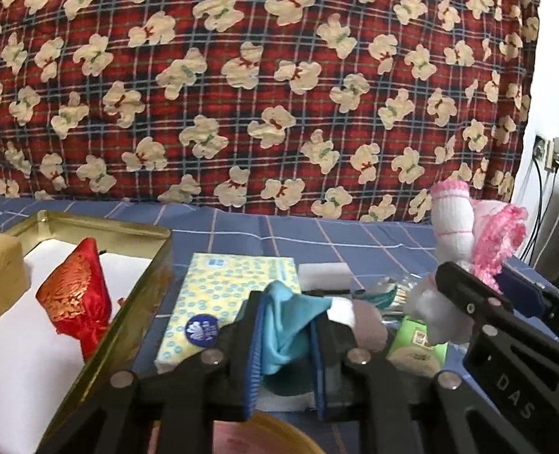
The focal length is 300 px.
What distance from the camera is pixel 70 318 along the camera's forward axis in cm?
17.5

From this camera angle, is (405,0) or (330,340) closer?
(330,340)

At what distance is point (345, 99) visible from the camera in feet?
1.527

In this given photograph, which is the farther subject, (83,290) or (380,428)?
(83,290)

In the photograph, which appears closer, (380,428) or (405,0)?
(380,428)

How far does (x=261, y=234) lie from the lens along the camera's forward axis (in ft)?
1.440

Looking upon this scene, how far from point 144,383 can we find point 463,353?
0.284 metres

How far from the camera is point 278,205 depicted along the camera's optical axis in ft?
1.759

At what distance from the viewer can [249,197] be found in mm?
520

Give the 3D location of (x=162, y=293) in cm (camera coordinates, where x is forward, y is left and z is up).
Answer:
(26.5, 11.3, -6.4)

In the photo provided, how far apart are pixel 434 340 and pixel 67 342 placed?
26.2 centimetres

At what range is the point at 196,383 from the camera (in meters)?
0.064

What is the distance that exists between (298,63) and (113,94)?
30.0 cm

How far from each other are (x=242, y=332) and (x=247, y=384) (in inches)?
0.80

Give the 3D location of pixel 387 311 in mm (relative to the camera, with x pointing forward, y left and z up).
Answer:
(255, -100, -79)

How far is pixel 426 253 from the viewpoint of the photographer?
462 mm

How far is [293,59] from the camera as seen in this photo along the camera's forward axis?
0.418 meters

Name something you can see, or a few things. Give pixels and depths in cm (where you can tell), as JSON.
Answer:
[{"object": "red brocade pouch", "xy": [79, 295], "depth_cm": 18.6}, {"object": "gold tin box", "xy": [139, 281], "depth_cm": 20.2}, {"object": "crumpled teal cloth", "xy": [289, 324], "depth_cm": 9.8}, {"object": "yellow-patterned tissue pack", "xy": [217, 306], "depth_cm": 18.9}, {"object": "red plaid bear-print quilt", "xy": [222, 54], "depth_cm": 39.0}, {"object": "pink mesh", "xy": [478, 227]}]
